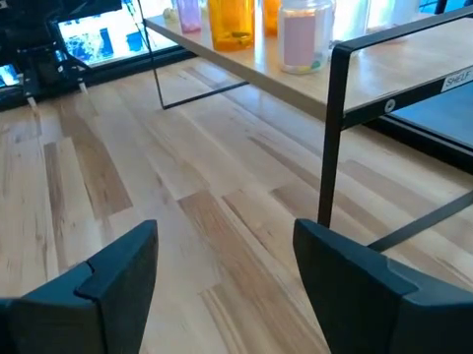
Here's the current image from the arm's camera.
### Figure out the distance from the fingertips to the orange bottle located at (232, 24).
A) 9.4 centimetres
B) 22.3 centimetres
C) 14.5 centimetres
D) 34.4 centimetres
B)

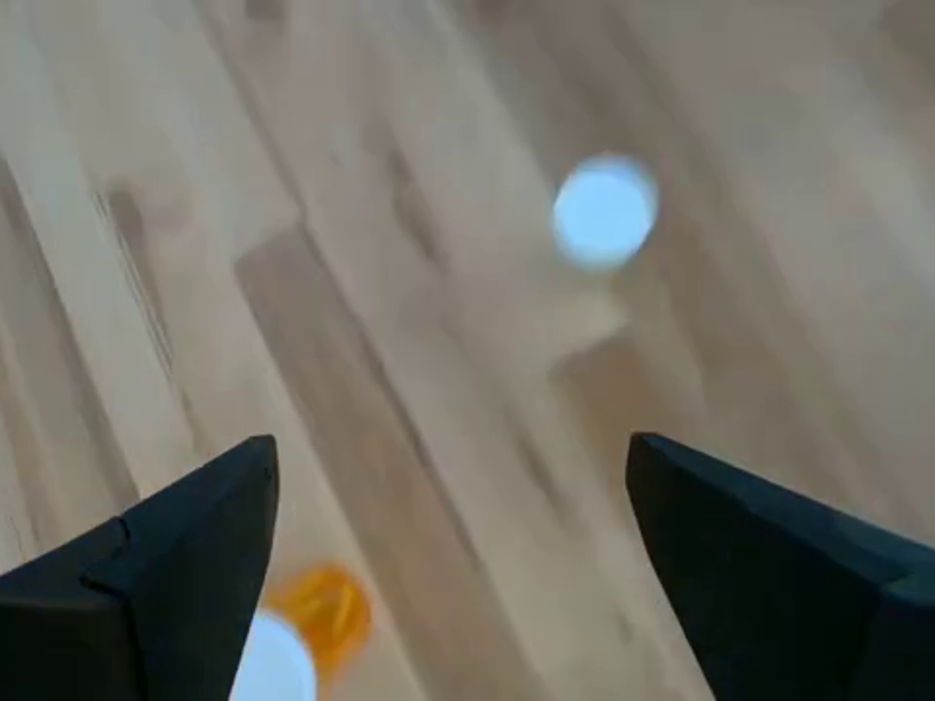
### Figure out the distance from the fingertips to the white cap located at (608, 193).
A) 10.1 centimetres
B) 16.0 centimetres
A)

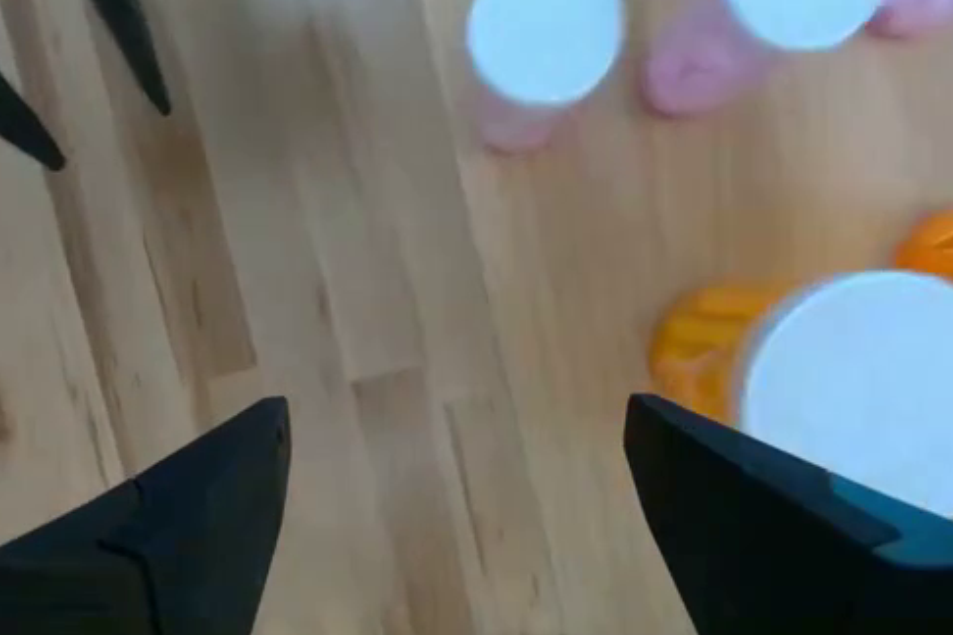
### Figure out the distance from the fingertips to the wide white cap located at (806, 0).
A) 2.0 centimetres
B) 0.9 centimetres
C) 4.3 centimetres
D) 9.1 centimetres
D)

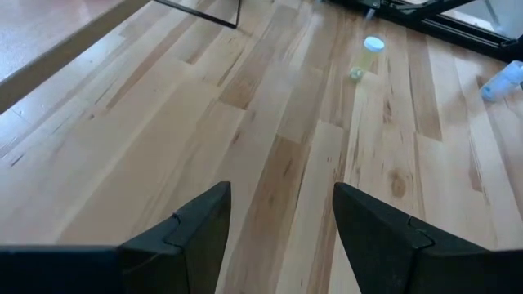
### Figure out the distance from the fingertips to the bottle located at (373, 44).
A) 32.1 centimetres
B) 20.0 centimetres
A)

